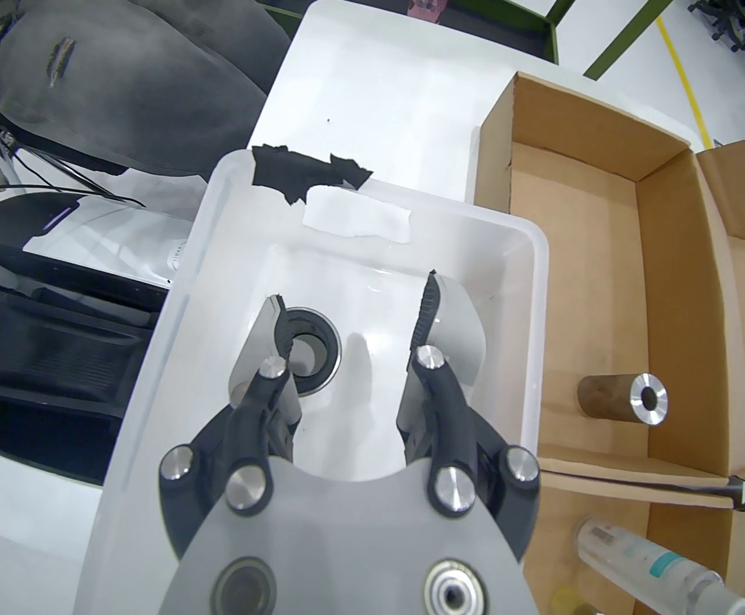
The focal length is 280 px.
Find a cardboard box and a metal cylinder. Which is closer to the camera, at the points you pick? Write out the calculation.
Cardboard box: at (570, 244), depth: about 27.9 cm
Metal cylinder: at (622, 398), depth: about 20.1 cm
Compare the depths: 20.1 < 27.9
Closer to the camera: metal cylinder
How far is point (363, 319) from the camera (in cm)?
24.0
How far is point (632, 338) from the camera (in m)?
0.262
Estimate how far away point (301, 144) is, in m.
0.277
